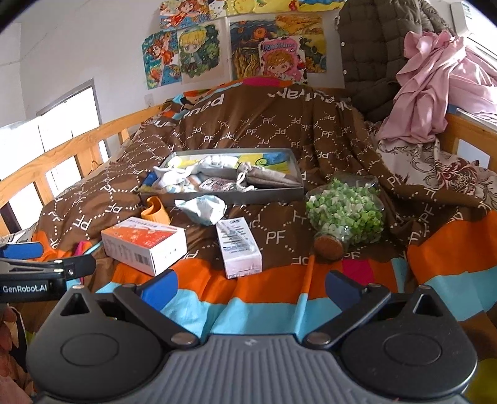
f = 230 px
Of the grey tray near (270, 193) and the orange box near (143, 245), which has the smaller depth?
The orange box
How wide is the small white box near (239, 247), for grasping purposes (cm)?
5.3cm
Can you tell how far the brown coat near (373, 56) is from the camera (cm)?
64.1cm
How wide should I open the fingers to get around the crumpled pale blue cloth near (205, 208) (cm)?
5.3cm
